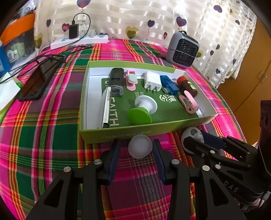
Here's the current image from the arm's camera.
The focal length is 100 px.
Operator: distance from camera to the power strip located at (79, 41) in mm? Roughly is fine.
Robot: It's about 291 mm away.
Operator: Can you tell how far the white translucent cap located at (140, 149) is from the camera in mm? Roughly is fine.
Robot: Estimated at 114 mm.
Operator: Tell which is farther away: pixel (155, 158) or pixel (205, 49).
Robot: It would be pixel (205, 49).
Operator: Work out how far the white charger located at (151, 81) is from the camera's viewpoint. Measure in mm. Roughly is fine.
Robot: About 187 mm from the camera.
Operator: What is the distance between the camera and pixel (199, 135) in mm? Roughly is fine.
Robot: Roughly 136 mm from the viewpoint.
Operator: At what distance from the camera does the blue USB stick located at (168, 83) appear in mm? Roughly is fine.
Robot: Around 209 mm.
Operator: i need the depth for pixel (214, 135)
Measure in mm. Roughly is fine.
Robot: The camera is 178 mm from pixel (214, 135).
